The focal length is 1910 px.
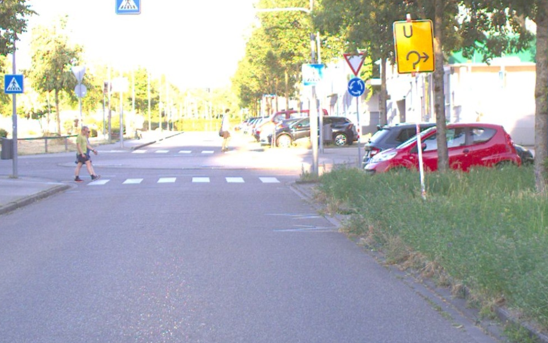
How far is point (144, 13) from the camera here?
59548 mm

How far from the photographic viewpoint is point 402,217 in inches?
905

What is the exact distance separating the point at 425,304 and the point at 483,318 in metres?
1.61

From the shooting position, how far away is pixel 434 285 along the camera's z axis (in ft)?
60.2

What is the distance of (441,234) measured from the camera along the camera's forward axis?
19.0 metres

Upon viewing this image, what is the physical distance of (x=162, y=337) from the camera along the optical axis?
45.0 feet

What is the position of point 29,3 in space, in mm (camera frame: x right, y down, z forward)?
(-5837, -3982, 45339)

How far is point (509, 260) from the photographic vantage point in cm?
1482

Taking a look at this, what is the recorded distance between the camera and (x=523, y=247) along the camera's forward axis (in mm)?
14556

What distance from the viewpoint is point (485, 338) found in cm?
1394

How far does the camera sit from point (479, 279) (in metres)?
15.6

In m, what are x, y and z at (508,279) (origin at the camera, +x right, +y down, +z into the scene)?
(1.82, 0.83, 14.87)

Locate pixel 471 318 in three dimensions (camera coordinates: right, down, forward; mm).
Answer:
(1587, 1171, 15409)
